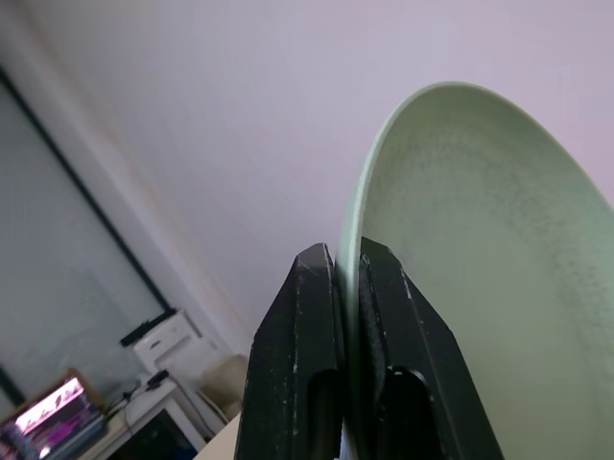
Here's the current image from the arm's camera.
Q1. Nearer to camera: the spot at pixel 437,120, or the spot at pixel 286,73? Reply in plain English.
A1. The spot at pixel 437,120 is closer.

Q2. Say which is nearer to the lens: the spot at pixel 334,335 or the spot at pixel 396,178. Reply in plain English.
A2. That would be the spot at pixel 334,335.

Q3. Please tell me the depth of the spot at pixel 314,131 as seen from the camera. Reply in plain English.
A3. Depth: 85.0 cm.

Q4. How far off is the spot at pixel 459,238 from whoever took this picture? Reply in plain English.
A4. It's about 15.4 cm away.

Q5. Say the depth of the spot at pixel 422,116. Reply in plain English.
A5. The camera is 13.4 cm from the spot at pixel 422,116.

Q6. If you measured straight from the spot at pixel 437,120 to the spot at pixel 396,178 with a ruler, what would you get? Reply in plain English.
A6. About 3.3 cm, straight-line.

